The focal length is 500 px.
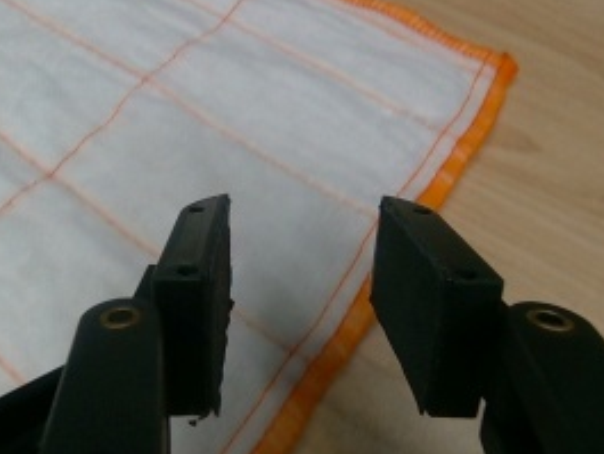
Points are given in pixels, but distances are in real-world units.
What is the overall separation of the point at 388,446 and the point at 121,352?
0.083 m

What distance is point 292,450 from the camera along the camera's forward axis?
118mm

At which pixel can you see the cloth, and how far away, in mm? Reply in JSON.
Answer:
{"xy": [55, 115], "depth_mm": 154}

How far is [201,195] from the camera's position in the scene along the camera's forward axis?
14.7 centimetres

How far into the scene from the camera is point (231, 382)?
12.3 centimetres

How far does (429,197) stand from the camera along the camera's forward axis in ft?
0.518

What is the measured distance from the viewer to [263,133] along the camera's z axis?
16.2cm

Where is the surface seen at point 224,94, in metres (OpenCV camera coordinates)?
(-0.027, -0.045, 0.167)

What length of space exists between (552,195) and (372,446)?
0.324 feet

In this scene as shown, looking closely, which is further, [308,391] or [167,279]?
[308,391]

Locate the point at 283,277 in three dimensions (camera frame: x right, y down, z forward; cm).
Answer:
(-0.5, 1.4, 13.8)

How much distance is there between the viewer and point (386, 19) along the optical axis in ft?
0.646

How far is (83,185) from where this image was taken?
0.470 feet

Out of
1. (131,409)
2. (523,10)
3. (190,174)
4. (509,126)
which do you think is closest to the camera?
(131,409)

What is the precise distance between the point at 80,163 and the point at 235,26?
81 mm

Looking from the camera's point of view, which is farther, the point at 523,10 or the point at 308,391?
the point at 523,10

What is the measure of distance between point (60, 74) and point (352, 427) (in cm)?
14.5

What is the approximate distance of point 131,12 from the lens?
0.182m
